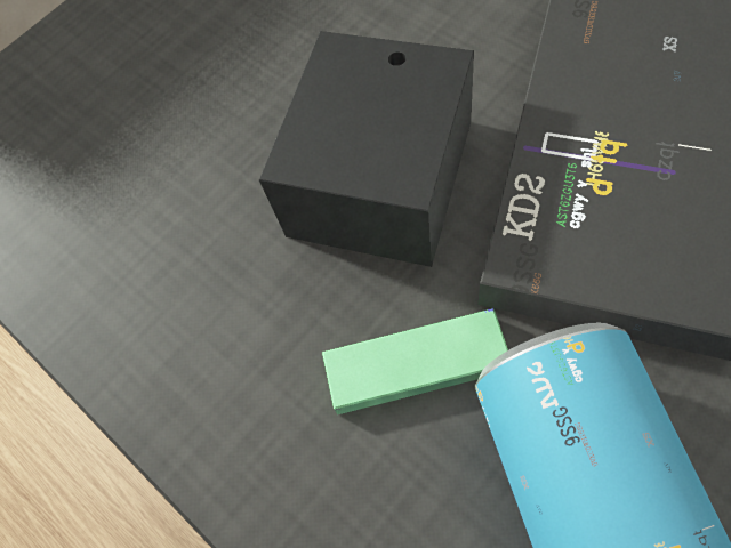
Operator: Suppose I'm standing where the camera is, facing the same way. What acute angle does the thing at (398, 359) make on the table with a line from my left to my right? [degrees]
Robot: About 13°.
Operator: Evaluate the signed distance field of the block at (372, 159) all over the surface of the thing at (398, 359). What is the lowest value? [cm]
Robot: About 3 cm.
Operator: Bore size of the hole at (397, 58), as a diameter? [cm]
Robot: About 1 cm.
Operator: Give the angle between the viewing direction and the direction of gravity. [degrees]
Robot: About 26°.
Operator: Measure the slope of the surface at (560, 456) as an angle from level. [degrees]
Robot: About 31°.
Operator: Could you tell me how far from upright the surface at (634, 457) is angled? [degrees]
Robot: About 79°.
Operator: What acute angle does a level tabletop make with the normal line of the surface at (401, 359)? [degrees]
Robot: About 90°.
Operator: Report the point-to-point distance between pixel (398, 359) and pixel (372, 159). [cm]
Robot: About 9 cm.
